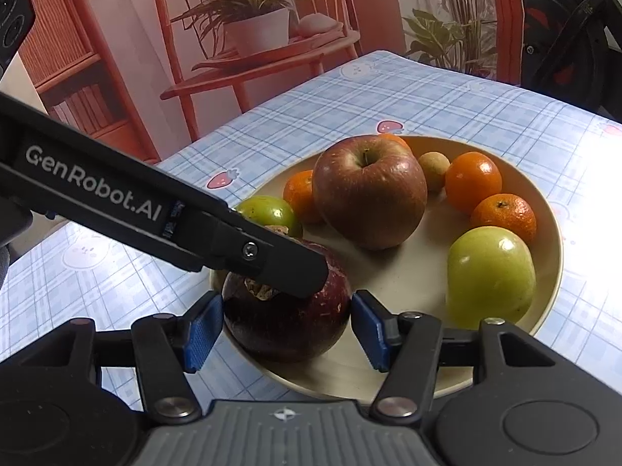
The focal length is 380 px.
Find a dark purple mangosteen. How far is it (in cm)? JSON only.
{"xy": [288, 317], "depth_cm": 12.3}
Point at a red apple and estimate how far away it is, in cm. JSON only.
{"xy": [369, 193], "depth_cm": 17.7}
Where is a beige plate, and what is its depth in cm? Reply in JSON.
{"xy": [546, 246], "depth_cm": 15.8}
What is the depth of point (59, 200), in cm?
6.9
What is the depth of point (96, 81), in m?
0.72
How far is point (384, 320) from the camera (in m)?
0.10
